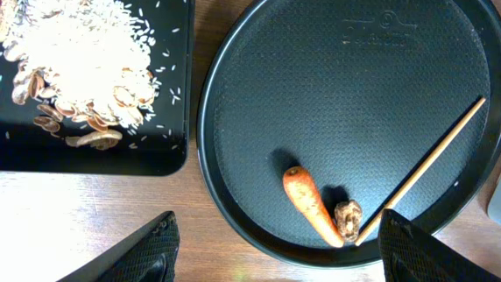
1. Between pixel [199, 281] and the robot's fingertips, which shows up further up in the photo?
The robot's fingertips.
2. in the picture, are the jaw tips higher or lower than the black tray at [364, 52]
Lower.
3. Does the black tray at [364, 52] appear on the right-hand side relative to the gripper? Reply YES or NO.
YES.
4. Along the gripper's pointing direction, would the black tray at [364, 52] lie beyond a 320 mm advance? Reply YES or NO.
NO.
